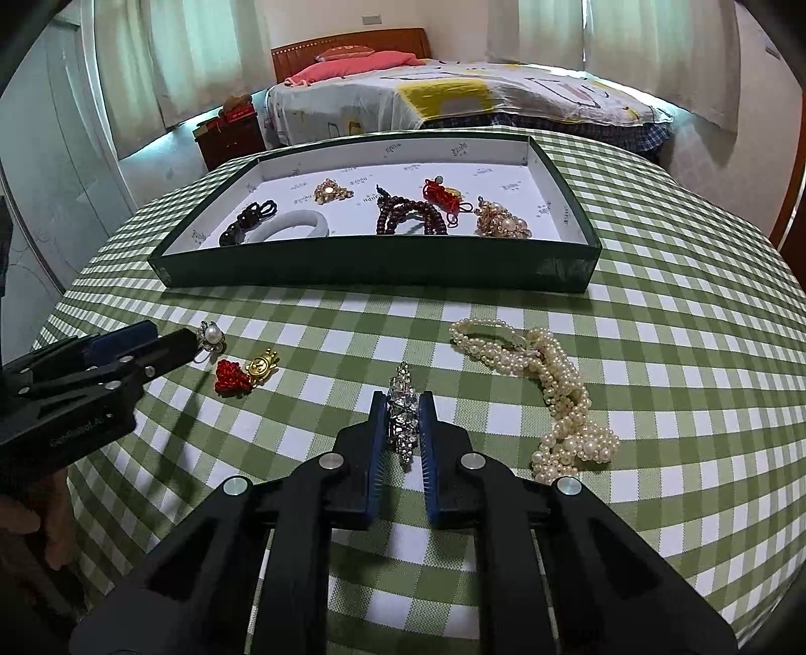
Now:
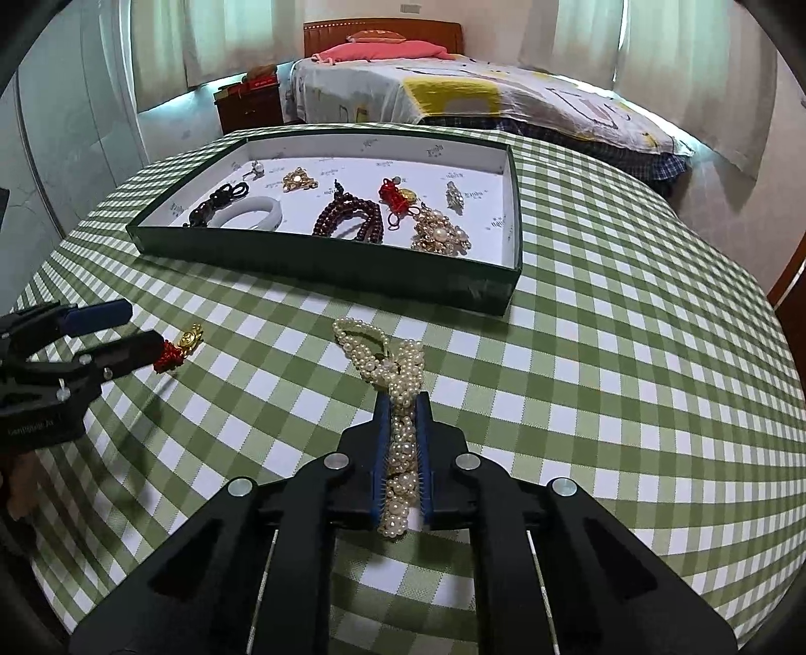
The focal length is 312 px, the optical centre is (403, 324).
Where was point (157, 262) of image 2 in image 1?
[191, 292]
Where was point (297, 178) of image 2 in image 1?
[329, 189]
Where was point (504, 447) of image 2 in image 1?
[623, 408]
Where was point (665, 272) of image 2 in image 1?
[689, 236]
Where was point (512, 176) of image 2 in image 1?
[545, 164]
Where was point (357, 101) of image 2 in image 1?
[348, 116]
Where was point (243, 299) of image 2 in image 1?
[316, 314]
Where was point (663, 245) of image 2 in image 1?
[679, 212]
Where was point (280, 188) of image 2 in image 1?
[312, 201]
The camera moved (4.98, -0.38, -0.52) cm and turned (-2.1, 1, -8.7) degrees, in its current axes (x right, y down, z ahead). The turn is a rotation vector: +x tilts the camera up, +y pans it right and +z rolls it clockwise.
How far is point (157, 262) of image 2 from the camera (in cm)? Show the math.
Same point in image 1: (191, 292)
Lens distortion: too large to triangulate
Depth by eye ~ 20.8 cm
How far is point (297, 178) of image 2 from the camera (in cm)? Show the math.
Same point in image 1: (329, 189)
Lens distortion: too large to triangulate
Depth by eye ~ 27.0 cm
